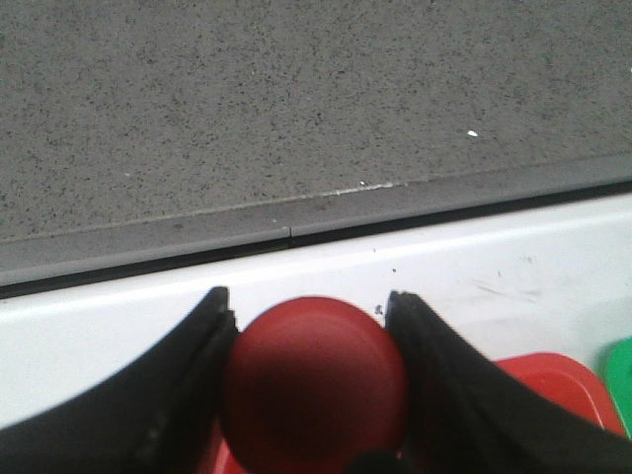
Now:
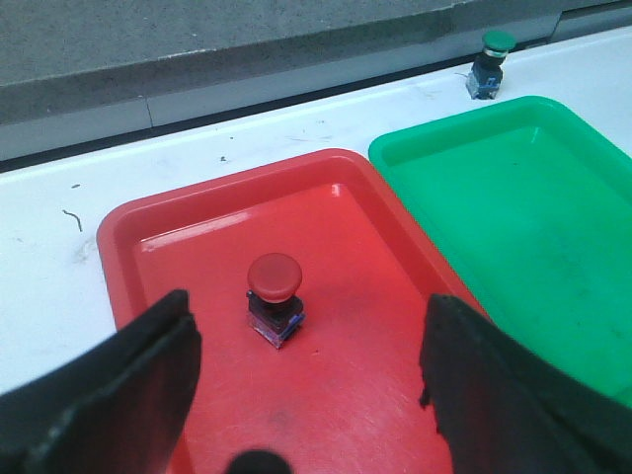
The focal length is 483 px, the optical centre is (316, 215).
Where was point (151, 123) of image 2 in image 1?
[290, 235]
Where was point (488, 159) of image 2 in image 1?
out of view
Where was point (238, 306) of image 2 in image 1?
out of view
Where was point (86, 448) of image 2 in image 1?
on the gripper
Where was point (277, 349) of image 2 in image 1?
out of view
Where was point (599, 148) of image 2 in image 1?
out of view
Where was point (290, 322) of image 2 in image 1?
out of view
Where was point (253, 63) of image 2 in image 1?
[454, 190]
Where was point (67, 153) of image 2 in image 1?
[179, 261]
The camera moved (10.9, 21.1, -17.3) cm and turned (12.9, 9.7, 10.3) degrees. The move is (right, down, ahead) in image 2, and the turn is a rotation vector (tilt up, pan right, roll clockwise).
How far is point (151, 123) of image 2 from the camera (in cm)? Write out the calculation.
Same point in image 1: (290, 235)
Lens distortion: small
Without the rotation = (290, 235) rotated by (-12.9, -9.7, -10.3) degrees = (218, 361)
Parallax in y = 361 - 123 = 238 px
Pixels from centre = 361 - 215 = 146 px
Depth = (focal length * move down - pixels from centre * move ahead) / parallax = (483 * 21.1 - 146 * (-17.3)) / 238 = (10191.3 - (-2525.8)) / 238 = 12717.1 / 238 = 53.4 cm
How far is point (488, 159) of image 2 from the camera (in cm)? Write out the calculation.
Same point in image 1: out of view, so can't triangulate
Depth: about 54.5 cm
